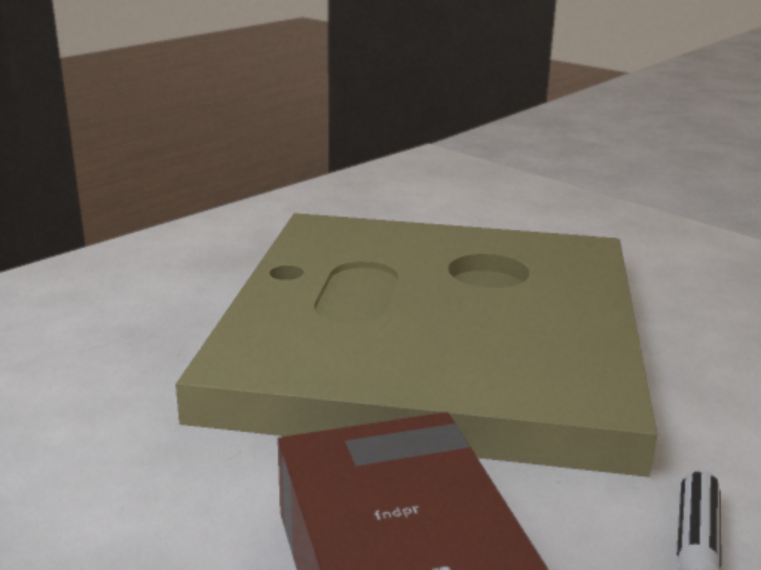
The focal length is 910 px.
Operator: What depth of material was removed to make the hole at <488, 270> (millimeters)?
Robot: 11 millimetres
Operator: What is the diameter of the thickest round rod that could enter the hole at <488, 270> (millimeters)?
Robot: 47 millimetres
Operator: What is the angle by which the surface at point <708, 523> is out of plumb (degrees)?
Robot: 80°
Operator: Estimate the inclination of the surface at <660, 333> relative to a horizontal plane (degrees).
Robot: 0°
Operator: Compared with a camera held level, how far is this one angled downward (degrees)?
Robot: 26°
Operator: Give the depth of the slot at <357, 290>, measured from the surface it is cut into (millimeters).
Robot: 4 millimetres
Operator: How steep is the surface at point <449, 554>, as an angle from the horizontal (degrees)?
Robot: 0°
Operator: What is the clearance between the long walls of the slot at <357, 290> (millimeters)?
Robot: 39 millimetres
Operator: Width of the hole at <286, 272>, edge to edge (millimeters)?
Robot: 20 millimetres
